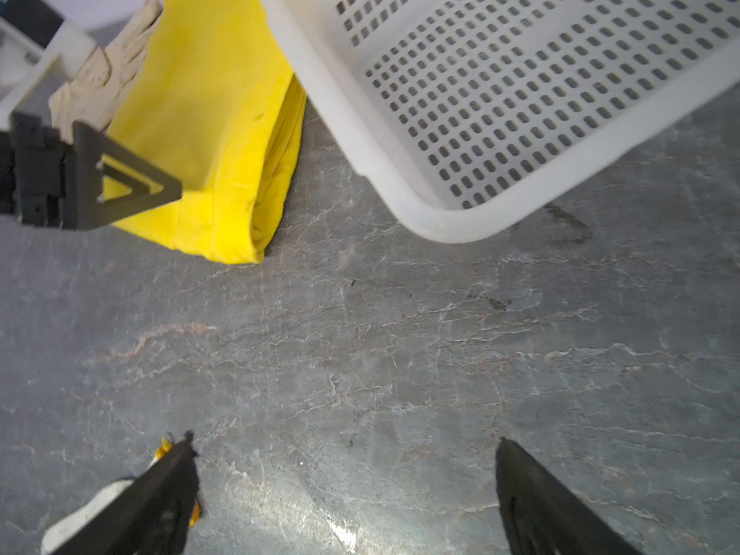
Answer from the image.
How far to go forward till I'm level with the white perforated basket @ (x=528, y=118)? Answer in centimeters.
Close to 20.8 cm.
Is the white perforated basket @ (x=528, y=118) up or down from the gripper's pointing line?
Move the gripper up.
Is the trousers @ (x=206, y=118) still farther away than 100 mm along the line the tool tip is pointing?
yes
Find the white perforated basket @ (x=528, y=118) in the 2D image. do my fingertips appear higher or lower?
In the 2D image, the fingertips appear lower than the white perforated basket @ (x=528, y=118).
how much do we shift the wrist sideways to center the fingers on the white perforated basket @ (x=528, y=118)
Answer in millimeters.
I'd say 140 mm to the right.
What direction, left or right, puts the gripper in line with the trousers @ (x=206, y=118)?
For the trousers @ (x=206, y=118), it's left.
